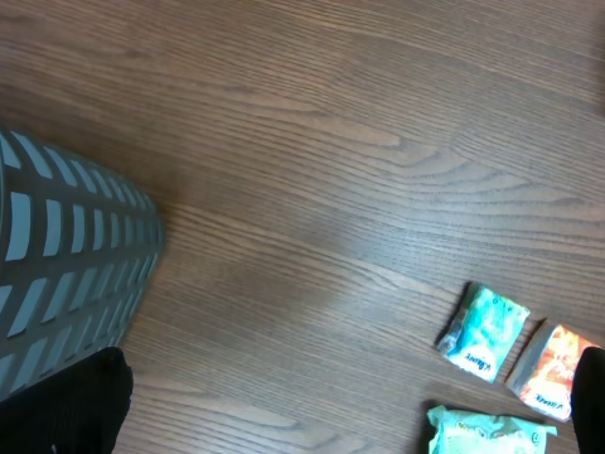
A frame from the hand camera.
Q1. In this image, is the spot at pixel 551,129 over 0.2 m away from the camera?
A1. yes

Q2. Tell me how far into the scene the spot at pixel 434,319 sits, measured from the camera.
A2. about 0.378 m

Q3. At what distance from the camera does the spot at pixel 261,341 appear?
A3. about 0.387 m

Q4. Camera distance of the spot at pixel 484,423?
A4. about 0.358 m

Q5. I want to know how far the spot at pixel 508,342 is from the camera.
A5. about 0.345 m

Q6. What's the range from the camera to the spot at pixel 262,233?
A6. about 0.389 m

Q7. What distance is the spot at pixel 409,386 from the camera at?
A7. about 0.378 m

